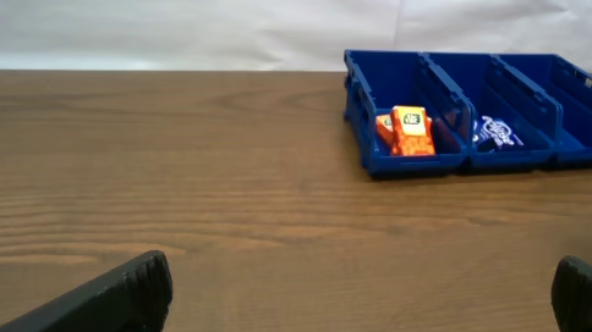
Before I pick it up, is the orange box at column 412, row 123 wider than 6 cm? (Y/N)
N
